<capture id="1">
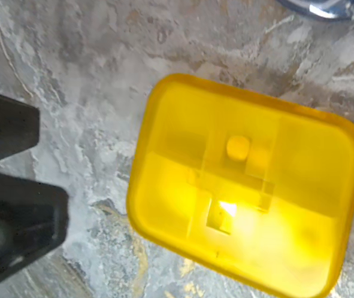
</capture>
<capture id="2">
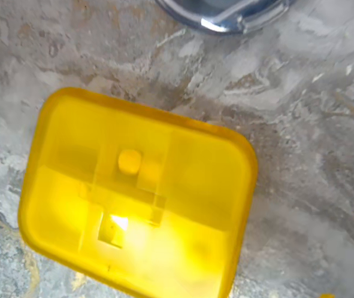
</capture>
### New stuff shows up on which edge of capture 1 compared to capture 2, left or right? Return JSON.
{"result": "left"}

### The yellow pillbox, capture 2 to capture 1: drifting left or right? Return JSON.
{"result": "right"}

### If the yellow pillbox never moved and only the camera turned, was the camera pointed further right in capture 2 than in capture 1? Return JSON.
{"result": "yes"}

